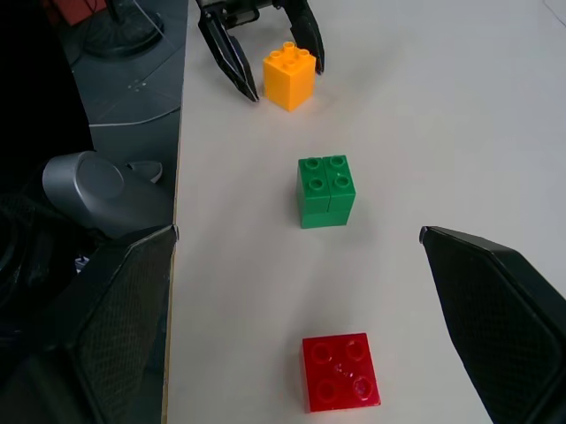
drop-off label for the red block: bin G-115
Estimate the real-world distance between the green cube seen at column 325, row 190 and the red cube seen at column 340, row 370. I need it in cm. Tell me briefly.
They're about 9.7 centimeters apart.
Distance from camera: which is greater, the green cube seen at column 325, row 190 or the red cube seen at column 340, row 370? Tell me briefly.
Farther: the green cube
How far are the point at column 498, row 328 and the point at column 247, row 202 from each other? I need it in cm. Tell me briefly.
Looks like 19.1 centimeters.
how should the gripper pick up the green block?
squeeze it gently by its sides
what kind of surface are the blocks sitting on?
a plain white tabletop
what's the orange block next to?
it's between the black fingers of another gripper at the top of the view.
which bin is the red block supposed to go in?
the red block should go in bin G-115.
